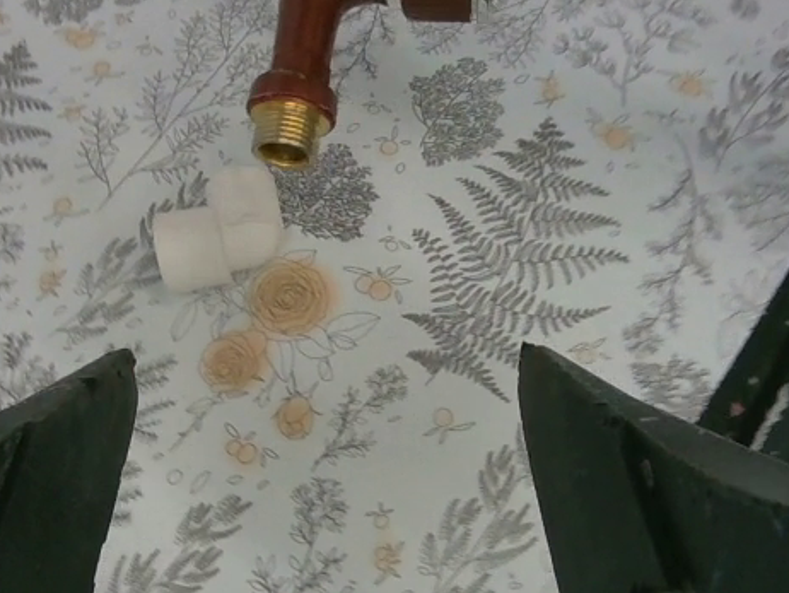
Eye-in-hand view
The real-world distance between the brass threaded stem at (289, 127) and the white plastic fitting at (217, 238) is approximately 11 centimeters.
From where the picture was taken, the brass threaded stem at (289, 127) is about 19 centimeters away.
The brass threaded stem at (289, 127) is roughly 2 centimeters across.
